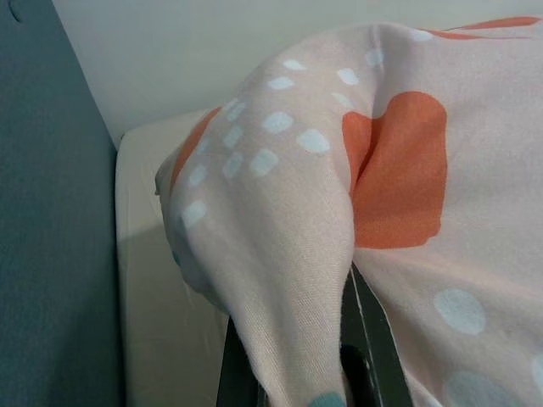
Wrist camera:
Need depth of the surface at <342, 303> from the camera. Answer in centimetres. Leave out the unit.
6.9
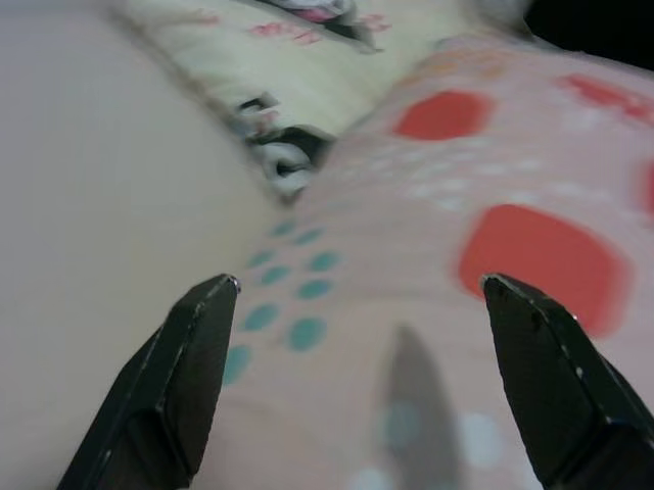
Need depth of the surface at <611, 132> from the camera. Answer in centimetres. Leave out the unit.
24.4
